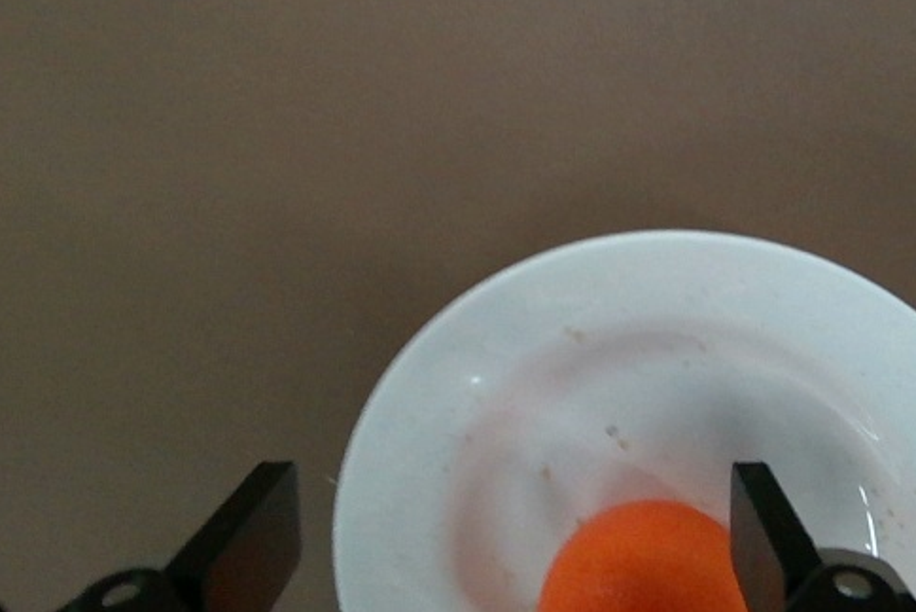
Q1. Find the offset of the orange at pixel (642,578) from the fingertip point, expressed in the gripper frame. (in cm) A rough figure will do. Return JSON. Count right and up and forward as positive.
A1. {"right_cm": 3, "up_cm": -5, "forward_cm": 4}

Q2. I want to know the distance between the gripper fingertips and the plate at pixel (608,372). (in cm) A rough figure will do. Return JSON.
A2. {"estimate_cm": 8}

